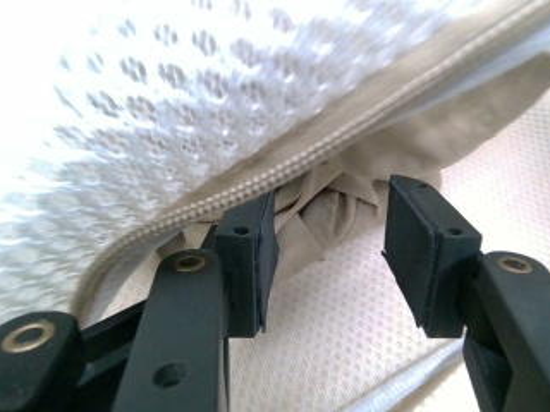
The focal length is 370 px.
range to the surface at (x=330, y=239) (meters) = 0.16
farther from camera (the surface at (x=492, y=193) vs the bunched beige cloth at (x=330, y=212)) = surface at (x=492, y=193)
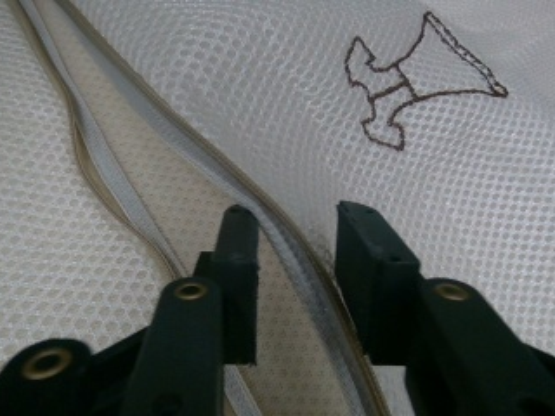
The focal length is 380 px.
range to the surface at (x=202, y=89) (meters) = 0.14
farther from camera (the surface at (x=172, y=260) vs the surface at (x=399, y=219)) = surface at (x=399, y=219)
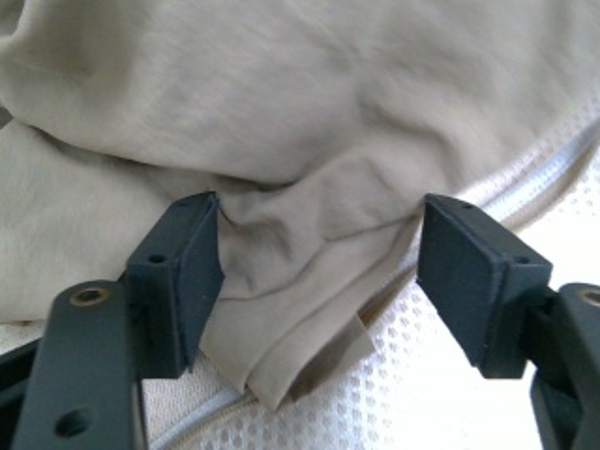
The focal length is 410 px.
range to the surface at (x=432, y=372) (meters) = 0.11
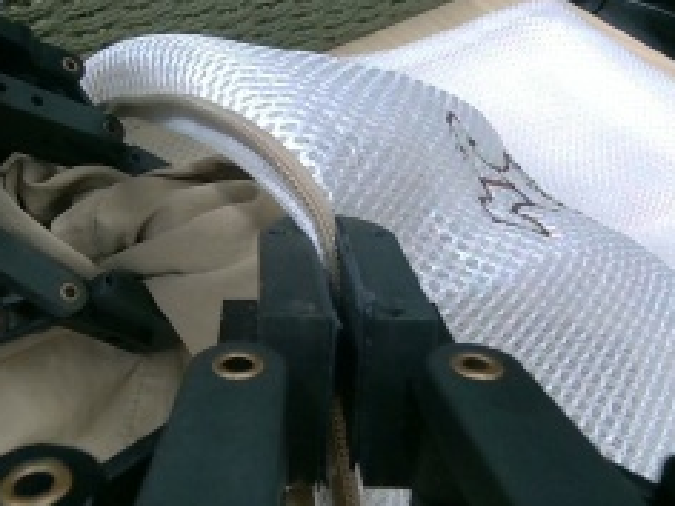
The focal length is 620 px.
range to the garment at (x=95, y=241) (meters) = 0.17
